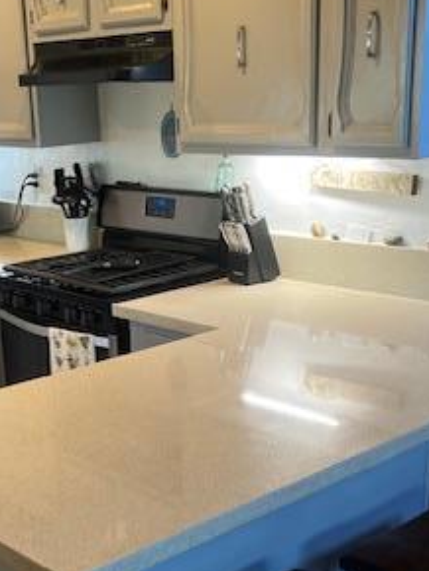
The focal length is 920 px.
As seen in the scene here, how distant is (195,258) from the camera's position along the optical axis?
355 cm

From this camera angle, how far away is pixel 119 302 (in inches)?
121

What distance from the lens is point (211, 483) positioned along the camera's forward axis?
1622 mm

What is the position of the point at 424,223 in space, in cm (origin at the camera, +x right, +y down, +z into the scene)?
(63, -18, 294)

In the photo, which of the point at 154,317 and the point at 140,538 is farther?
the point at 154,317

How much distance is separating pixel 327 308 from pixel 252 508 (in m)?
1.39

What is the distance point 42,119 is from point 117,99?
332mm

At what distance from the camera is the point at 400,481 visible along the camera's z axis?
2.28 m

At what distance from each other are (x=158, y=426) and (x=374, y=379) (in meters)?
0.58

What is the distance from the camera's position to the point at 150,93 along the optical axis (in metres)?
3.74

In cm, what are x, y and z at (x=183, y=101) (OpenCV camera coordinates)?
(-10, -59, 310)

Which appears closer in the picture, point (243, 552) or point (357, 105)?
point (243, 552)

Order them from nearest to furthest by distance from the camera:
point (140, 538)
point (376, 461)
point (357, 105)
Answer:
point (140, 538)
point (376, 461)
point (357, 105)

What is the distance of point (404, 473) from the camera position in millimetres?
2283

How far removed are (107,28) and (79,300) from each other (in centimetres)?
95

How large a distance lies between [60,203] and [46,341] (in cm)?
82

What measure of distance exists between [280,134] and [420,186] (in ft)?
1.50

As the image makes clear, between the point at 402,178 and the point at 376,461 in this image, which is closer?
the point at 376,461

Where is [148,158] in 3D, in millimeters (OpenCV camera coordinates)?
(-270, -504, 3808)

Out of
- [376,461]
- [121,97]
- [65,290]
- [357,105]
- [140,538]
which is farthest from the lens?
[121,97]

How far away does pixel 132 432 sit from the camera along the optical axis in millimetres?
1880

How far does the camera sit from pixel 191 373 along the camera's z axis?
229 centimetres

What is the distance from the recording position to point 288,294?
3097mm
